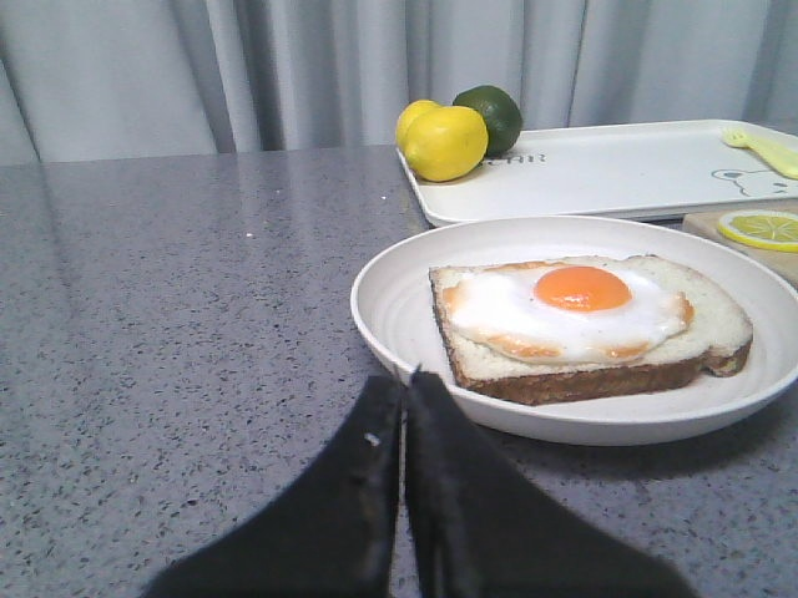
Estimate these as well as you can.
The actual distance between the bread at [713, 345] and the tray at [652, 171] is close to 34 cm.
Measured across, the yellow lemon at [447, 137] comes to 8 cm.
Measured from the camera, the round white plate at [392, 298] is 32 cm away.
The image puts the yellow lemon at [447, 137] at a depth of 51 cm.
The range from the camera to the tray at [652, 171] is 55 cm.
